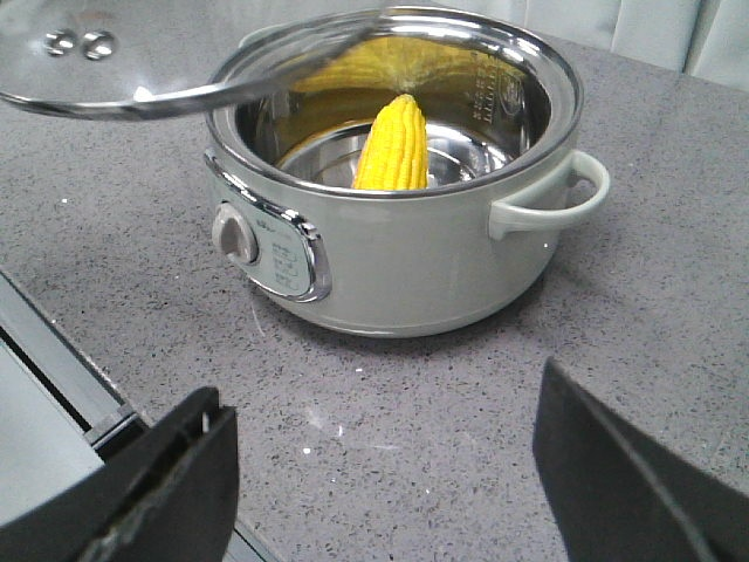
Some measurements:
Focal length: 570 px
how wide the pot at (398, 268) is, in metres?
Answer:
It's about 0.239 metres across.
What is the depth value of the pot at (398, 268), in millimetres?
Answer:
It's about 324 millimetres away.
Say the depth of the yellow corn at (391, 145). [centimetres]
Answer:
About 40.3 centimetres.
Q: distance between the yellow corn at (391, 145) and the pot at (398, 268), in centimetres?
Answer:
I get 11.7 centimetres.
